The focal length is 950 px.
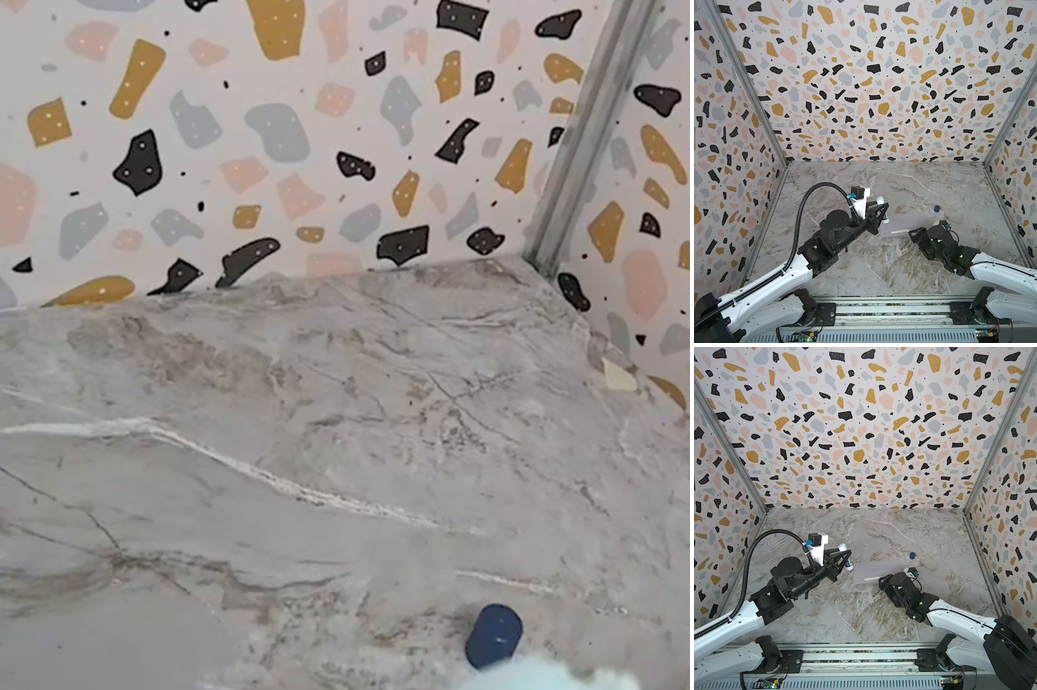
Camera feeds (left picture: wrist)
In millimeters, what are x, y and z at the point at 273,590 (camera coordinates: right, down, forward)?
(-30, 120, 519)

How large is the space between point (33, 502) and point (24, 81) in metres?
0.23

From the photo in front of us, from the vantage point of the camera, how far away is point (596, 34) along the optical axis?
2.676 ft

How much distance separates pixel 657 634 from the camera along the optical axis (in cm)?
54.9

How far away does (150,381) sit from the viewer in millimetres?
628

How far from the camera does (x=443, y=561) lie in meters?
0.56

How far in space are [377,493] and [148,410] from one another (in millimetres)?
143

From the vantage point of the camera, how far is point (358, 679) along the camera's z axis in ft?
1.60

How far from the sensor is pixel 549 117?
84.6 centimetres

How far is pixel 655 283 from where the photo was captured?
33.14 inches

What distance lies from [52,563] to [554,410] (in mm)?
359

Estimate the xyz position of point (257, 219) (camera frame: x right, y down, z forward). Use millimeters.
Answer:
(-57, -87, 747)

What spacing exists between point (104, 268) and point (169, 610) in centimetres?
27.9

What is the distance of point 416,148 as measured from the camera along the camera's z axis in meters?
0.79

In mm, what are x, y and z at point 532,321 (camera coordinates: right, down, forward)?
(166, -18, 802)

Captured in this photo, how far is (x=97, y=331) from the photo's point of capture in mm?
657

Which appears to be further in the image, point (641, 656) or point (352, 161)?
point (352, 161)

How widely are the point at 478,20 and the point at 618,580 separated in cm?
41.8

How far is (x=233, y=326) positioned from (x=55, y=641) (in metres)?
0.27
